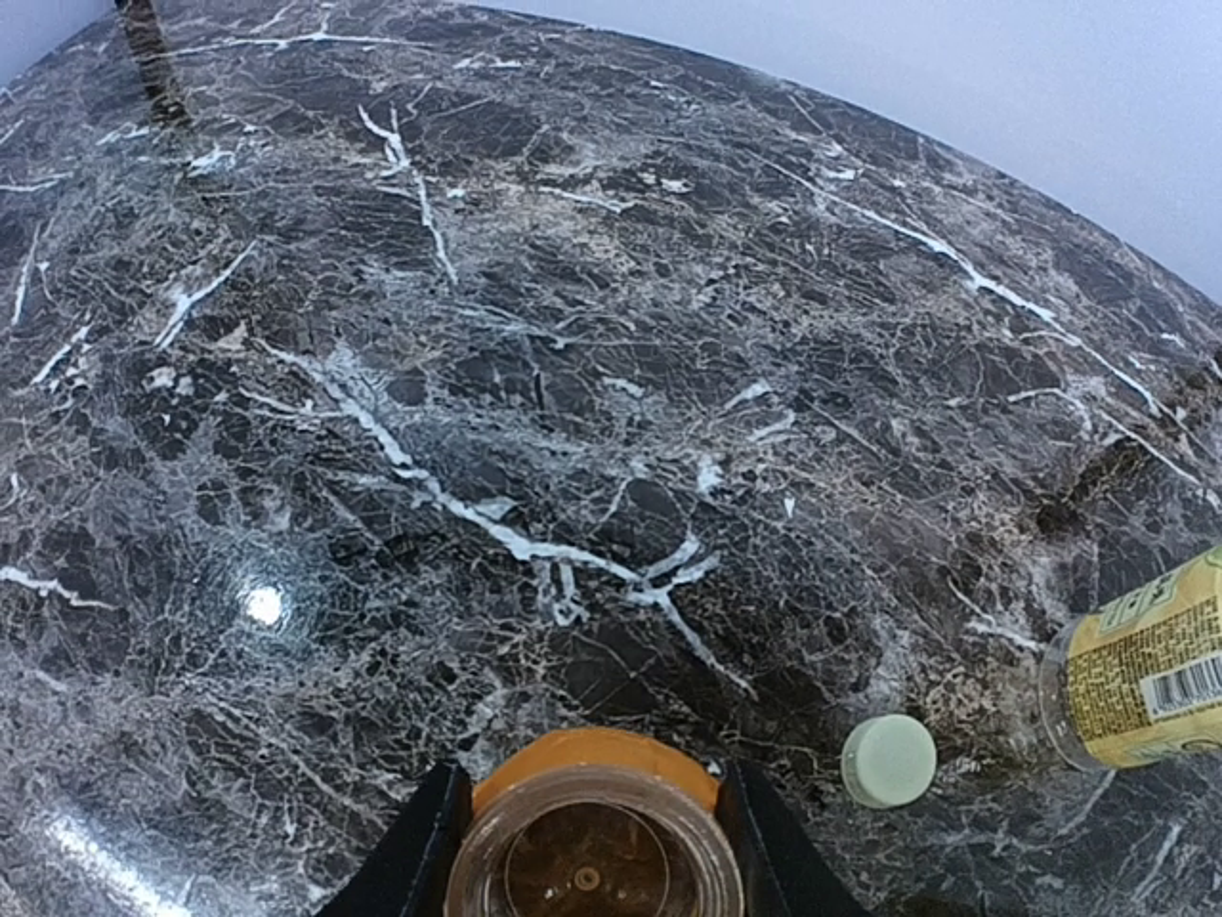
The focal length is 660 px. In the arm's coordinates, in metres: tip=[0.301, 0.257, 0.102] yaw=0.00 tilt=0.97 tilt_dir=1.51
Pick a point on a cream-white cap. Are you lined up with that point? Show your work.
Cream-white cap: at (888, 759)
Spot straight below the gripper: (594, 792)
Offset right in the image ≈ 0.099 m
Offset up in the image ≈ 0.005 m
Image right, in the arm's axes = (cos(yaw), sin(yaw)) = (cos(0.00), sin(0.00)) = (1.000, 0.000)
Image up, in the arm's axes = (-sin(yaw), cos(yaw)) = (0.000, 1.000)
Move = offset right × image right + offset up × image up = 0.099 × (1.000, 0.000) + 0.005 × (0.000, 1.000) = (0.099, 0.005) m
Goal = tip + move = (0.301, 0.257) + (0.099, 0.005) = (0.400, 0.262) m
Distance to move = √(0.099² + 0.005²) = 0.099 m
Lined up (within 0.02 m)? 0.099 ≥ 0.02, so no
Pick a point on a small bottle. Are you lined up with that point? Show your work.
Small bottle: at (1131, 677)
Spot straight below the gripper: (594, 792)
Offset right in the image ≈ 0.174 m
Offset up in the image ≈ 0.014 m
Image right, in the arm's axes = (cos(yaw), sin(yaw)) = (cos(0.00), sin(0.00)) = (1.000, 0.000)
Image up, in the arm's axes = (-sin(yaw), cos(yaw)) = (0.000, 1.000)
Move = offset right × image right + offset up × image up = 0.174 × (1.000, 0.000) + 0.014 × (0.000, 1.000) = (0.174, 0.014) m
Goal = tip + move = (0.301, 0.257) + (0.174, 0.014) = (0.475, 0.271) m
Distance to move = √(0.174² + 0.014²) = 0.175 m
Lined up (within 0.02 m)? 0.175 ≥ 0.02, so no
